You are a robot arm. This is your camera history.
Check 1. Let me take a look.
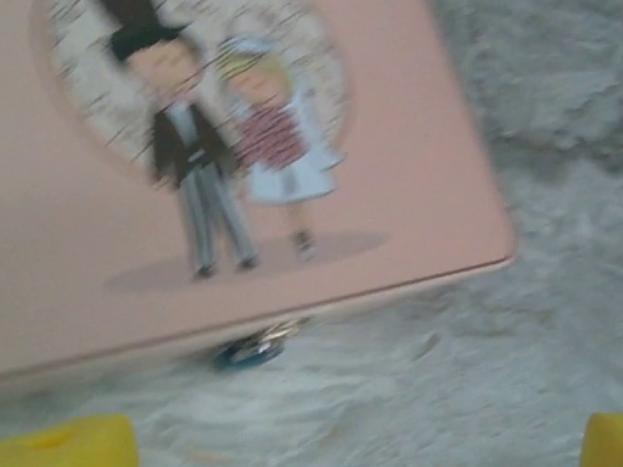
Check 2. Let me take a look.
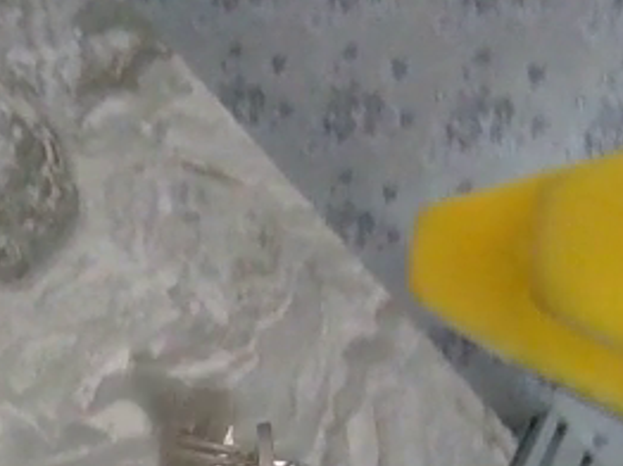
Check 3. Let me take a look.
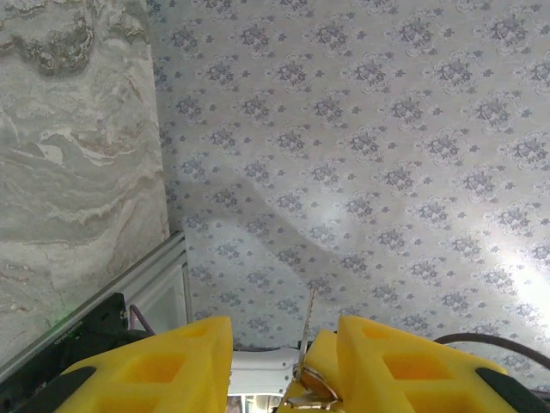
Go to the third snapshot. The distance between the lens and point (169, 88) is 0.630 meters.
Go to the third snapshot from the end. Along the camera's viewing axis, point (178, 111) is 0.199 meters out.
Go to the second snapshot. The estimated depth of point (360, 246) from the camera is 0.688 meters.
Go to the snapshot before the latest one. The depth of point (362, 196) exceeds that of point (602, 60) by 0.108 meters.
